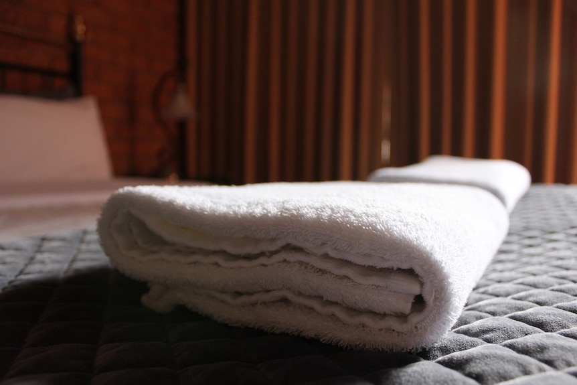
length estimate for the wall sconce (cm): 28.0
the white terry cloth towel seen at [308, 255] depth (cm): 49.3
